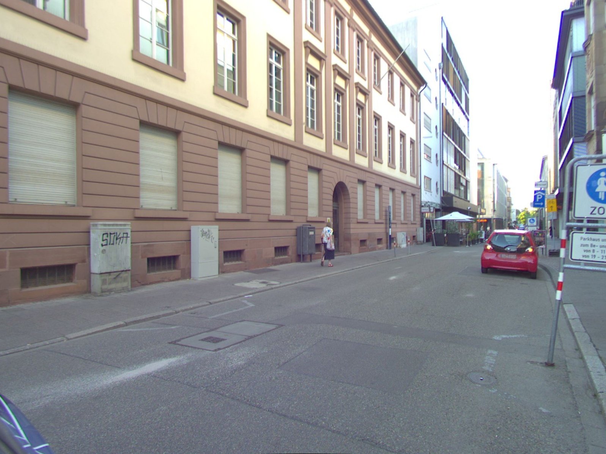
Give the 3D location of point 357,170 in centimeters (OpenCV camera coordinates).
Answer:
(306, -308, 2096)

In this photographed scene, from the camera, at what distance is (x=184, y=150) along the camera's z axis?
10491 millimetres

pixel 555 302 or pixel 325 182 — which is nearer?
pixel 555 302

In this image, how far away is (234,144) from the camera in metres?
12.3

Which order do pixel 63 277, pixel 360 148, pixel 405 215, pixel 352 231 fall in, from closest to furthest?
pixel 63 277 < pixel 352 231 < pixel 360 148 < pixel 405 215

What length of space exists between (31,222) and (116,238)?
1565mm

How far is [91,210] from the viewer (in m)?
8.31

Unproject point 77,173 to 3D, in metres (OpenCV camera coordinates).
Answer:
(-4.83, -1.12, 8.20)

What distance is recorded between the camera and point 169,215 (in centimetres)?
1001

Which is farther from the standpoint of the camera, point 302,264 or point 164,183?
point 302,264

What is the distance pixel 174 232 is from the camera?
10216 mm

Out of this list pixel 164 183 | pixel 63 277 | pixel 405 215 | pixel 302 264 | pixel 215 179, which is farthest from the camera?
pixel 405 215

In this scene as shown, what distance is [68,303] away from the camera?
24.0 ft

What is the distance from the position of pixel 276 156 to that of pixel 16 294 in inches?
361

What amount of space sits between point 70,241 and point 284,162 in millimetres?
8700

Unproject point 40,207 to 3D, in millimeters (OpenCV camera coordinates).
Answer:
(-5107, -363, 7449)

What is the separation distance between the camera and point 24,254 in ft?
23.6

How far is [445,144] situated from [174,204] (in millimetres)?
37762

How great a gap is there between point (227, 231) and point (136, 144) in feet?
12.6

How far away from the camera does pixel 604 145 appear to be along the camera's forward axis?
1417 centimetres

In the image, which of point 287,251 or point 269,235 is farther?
point 287,251

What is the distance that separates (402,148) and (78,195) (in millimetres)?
24812

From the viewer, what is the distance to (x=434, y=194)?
37582 millimetres
